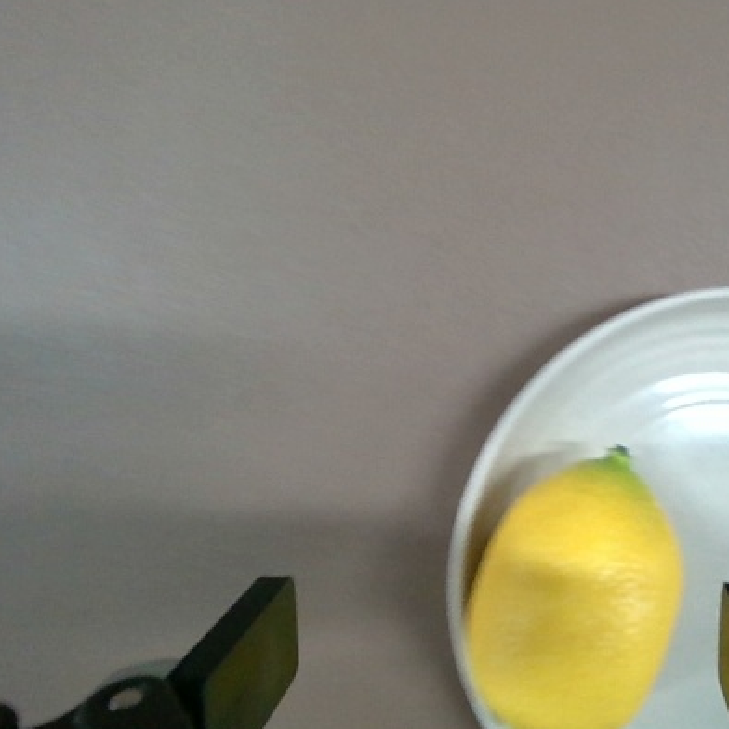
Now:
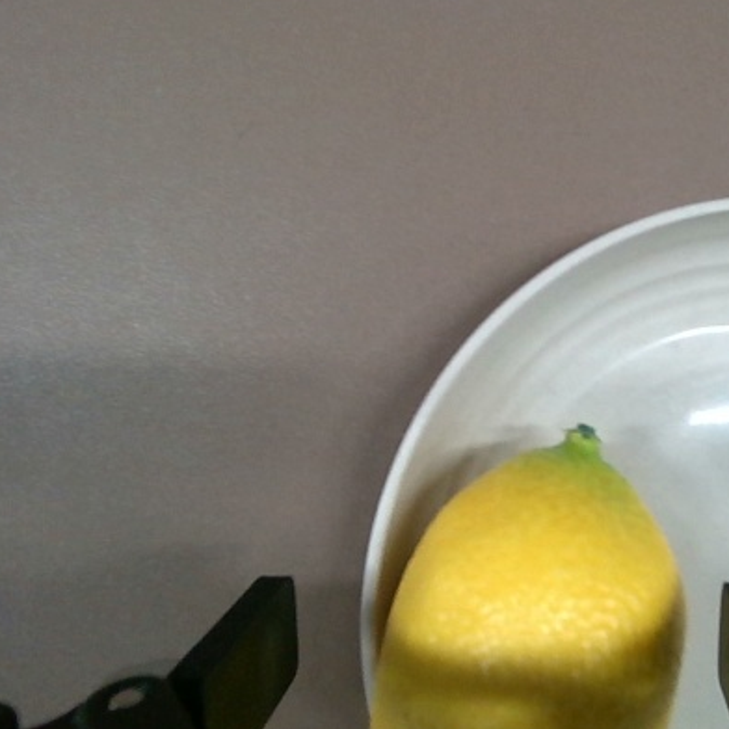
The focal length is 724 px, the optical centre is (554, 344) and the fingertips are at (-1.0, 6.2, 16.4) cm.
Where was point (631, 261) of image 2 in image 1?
[646, 327]
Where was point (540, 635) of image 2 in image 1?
[591, 584]
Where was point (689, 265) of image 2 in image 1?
[685, 330]
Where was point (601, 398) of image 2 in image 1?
[618, 422]
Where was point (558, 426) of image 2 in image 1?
[594, 443]
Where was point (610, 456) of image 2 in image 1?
[638, 468]
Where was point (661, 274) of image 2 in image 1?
[665, 335]
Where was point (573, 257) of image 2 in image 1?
[607, 327]
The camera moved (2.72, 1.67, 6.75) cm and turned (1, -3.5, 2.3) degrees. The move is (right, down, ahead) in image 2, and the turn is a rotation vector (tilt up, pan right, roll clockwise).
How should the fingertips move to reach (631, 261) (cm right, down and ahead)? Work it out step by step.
Match in image 1: (646, 327)
Lens distortion: small
With the camera's turn undone = (646, 327) rotated by (-1, 3.5, -2.3) degrees = (691, 335)
Disparity in y = 335 − 261 = 74 px
Pixels from centre = 335 − 344 = -9 px
Depth = (focal length × move down − pixels from centre × move ahead) / disparity = (724 × 1.67 − (-9) × 6.75) / 74 = (1209.08 − (-60.75)) / 74 = 1269.83 / 74 = 17.2 cm
Right of the camera = (x − centre x) × depth / focal length = (631 − 554) × 17.2 / 724 = 1.8 cm
Down from the camera = (y − centre y) × depth / focal length = (261 − 344) × 17.2 / 724 = -2.0 cm
From the fingertips = (right, down, depth) − fingertips = (1.8, -2.0, 17.2) − (-1.0, 6.2, 16.4) = (2.8, -8.2, 0.8) cm
Would closing now pinch that exact spot? no
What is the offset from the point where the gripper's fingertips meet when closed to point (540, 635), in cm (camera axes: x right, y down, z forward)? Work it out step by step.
Match in image 1: (591, 584)
Lens distortion: small
With the camera's turn undone = (591, 584) rotated by (-1, 3.5, -2.3) degrees = (646, 597)
Disparity in x = 646 − 540 = 106 px
Pixels from centre = 646 − 554 = 92 px
Depth = (focal length × move right − pixels from centre × move ahead) / disparity = (724 × 2.72 − 92 × 6.75) / 106 = (1969.28 − 621) / 106 = 1348.28 / 106 = 12.7 cm
Right of the camera = (x − centre x) × depth / focal length = (540 − 554) × 12.7 / 724 = -0.2 cm
Down from the camera = (y − centre y) × depth / focal length = (635 − 344) × 12.7 / 724 = 5.1 cm
From the fingertips = (right, down, depth) − fingertips = (-0.2, 5.1, 12.7) − (-1.0, 6.2, 16.4) = (0.8, -1.1, -3.7) cm
Would closing now pinch that exact spot? maybe
